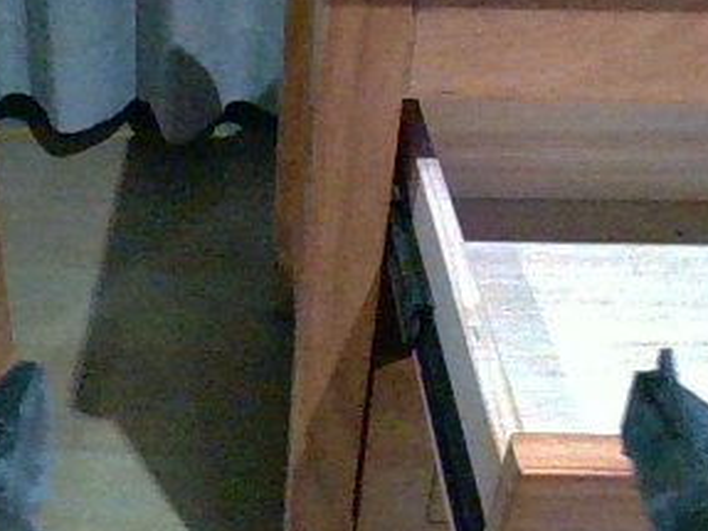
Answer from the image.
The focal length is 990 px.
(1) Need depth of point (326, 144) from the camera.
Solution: approximately 42.1 centimeters
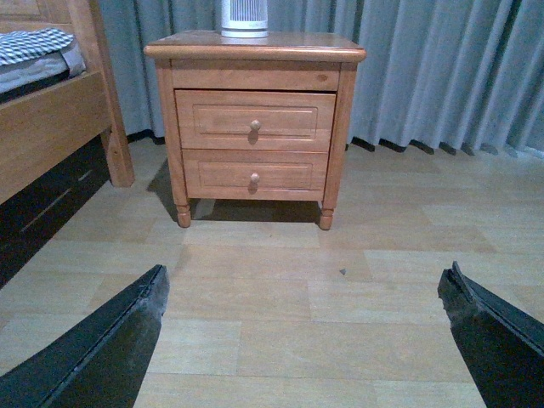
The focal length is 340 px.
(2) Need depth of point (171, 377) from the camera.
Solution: approximately 59.3 centimeters
